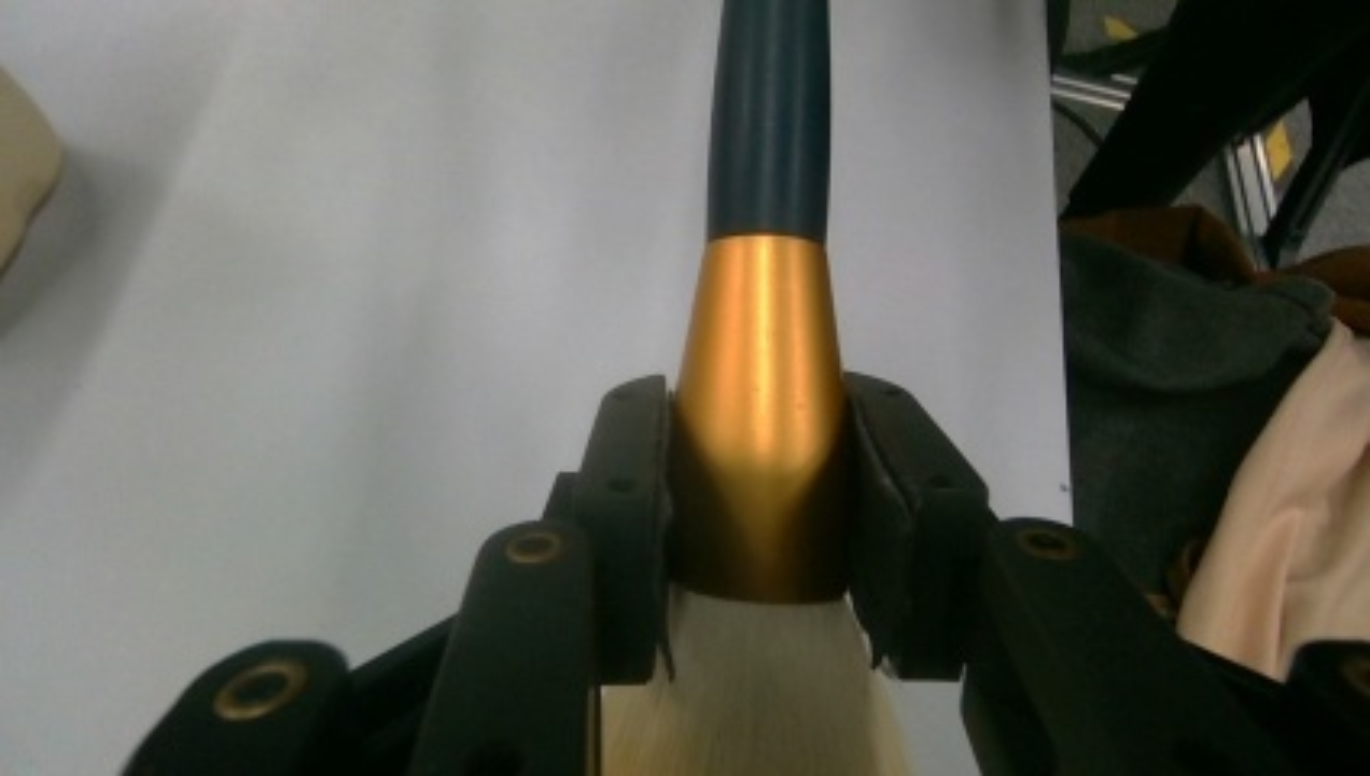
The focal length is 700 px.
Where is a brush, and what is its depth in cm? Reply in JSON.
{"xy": [773, 480], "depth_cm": 7.5}
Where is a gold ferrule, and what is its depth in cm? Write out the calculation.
Position in the image: (757, 438)
Edge pixels: (757, 237), (757, 599)
Size in pixels = 599 - 237 = 362 px
True size ~ 3.9 cm
Distance from the camera = focal length * true size / size in pixels = 700 * 3.9 / 362 = 7.5 cm
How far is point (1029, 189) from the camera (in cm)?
24.8
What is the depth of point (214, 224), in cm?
19.7
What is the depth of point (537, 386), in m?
0.194
